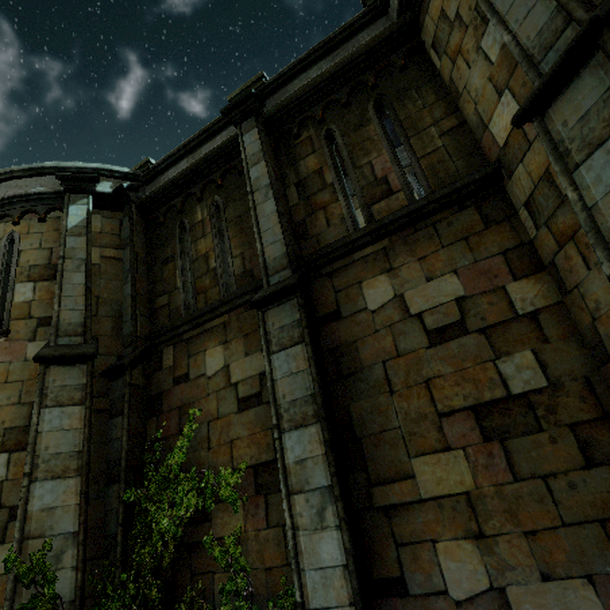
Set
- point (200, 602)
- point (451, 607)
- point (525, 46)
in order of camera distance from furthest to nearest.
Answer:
point (200, 602)
point (525, 46)
point (451, 607)

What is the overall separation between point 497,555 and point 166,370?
5848 mm

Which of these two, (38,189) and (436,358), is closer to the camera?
(436,358)

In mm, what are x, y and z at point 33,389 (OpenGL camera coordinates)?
(-4956, -1536, -7292)

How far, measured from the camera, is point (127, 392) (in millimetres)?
7401

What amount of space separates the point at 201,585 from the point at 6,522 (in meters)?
3.21

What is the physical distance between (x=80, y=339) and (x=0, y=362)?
60.6 inches

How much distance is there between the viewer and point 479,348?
5.45 m

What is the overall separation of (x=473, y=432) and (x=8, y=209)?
33.5 ft

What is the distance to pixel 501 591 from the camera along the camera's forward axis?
4379mm

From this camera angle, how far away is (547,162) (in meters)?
5.32

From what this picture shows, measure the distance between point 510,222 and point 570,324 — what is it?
5.10ft

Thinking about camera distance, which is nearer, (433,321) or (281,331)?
(433,321)

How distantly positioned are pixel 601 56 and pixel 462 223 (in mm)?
2472

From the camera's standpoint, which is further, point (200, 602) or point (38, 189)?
point (38, 189)

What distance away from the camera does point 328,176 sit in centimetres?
783

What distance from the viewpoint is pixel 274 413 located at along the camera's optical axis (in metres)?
5.76

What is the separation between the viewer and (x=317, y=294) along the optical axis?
6972 mm

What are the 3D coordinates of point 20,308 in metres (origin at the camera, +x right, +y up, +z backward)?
(-5.74, -0.07, -8.08)

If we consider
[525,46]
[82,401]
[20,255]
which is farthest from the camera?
[20,255]

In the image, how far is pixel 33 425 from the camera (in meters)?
6.39

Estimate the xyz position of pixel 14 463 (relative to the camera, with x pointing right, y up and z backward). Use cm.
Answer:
(-482, -262, -657)

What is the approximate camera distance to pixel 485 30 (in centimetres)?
610
